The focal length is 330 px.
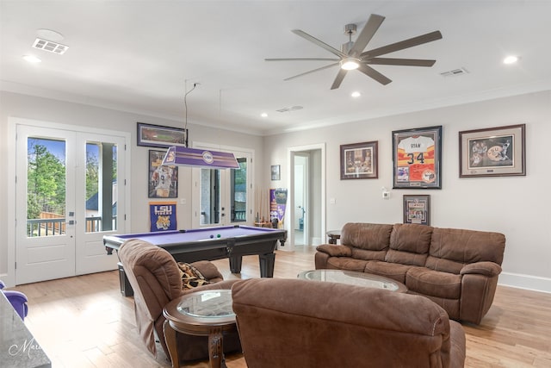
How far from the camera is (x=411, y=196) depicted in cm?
566

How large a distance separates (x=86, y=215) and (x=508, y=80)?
659cm

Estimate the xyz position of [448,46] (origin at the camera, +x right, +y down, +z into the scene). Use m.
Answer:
(1.81, -1.43, 3.41)

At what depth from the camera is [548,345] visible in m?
2.92

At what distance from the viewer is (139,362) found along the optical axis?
2.59m

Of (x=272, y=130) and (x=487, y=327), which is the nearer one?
(x=487, y=327)

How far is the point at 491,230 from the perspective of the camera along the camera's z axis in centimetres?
490

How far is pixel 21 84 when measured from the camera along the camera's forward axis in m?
4.63

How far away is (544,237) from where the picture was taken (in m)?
4.50

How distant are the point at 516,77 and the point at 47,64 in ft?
19.4

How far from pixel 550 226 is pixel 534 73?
2048mm

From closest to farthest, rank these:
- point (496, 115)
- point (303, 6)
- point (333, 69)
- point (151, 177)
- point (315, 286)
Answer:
point (315, 286) < point (303, 6) < point (333, 69) < point (496, 115) < point (151, 177)

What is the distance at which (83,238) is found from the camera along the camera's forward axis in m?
5.28

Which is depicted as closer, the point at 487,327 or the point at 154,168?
the point at 487,327

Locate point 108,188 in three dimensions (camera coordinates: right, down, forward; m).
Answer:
(-2.87, 0.07, 5.60)

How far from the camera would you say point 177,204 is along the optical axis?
6480mm

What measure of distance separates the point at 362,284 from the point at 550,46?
10.3ft

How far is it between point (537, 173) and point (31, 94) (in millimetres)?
7324

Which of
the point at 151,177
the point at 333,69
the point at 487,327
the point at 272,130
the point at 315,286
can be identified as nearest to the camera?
the point at 315,286

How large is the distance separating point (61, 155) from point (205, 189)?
270cm

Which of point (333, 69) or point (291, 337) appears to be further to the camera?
point (333, 69)

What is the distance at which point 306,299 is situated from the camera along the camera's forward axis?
1321 mm

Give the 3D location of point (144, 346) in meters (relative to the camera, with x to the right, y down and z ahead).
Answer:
(-1.14, 1.41, 2.85)
